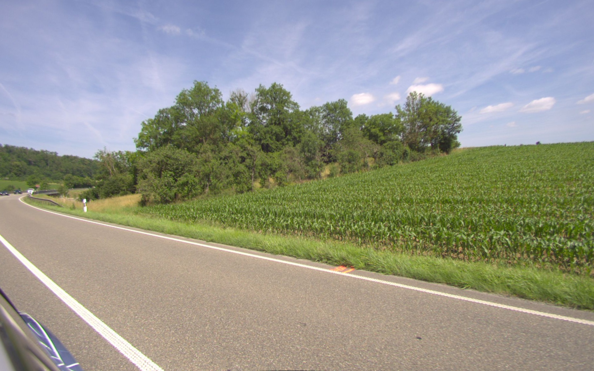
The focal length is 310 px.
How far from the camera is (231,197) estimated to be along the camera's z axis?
36.0 m

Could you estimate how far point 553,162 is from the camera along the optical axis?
31.5 meters

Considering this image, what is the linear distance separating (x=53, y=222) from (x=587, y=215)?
23271mm

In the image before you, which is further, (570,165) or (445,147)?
(445,147)

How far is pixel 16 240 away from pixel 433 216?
610 inches

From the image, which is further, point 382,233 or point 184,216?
point 184,216

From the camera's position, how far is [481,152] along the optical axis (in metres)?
59.8

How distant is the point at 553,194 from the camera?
16.5m

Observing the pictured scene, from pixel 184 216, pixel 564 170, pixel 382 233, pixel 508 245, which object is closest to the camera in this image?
pixel 508 245

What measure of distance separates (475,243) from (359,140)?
157 feet

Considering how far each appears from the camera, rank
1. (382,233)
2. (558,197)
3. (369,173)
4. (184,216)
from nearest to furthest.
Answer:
(382,233)
(558,197)
(184,216)
(369,173)

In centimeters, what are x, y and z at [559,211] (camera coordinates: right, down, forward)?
(1045, 102, 1210)

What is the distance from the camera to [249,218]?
18.0 metres

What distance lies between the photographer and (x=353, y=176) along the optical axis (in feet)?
154

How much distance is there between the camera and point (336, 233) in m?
14.9

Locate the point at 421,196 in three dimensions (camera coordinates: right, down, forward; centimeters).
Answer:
(896, 80, 2137)

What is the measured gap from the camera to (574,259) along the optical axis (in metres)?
8.39

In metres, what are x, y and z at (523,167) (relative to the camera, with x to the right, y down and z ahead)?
(22.83, -1.66, 30.46)

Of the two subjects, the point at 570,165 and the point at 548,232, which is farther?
the point at 570,165

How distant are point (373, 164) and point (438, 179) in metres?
30.6

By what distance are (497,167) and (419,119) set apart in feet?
105

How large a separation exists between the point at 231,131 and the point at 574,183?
51.2 metres

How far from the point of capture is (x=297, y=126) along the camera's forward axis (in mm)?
64282
